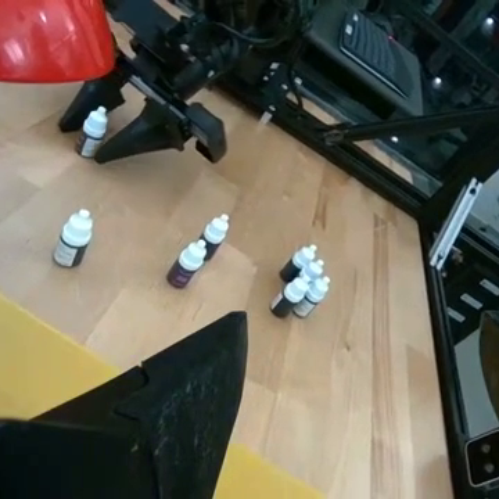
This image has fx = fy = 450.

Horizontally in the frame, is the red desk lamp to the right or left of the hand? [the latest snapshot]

left

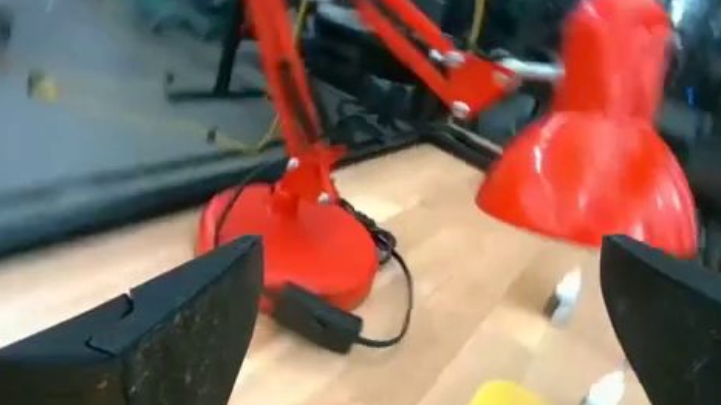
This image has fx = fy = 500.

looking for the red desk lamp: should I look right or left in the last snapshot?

right

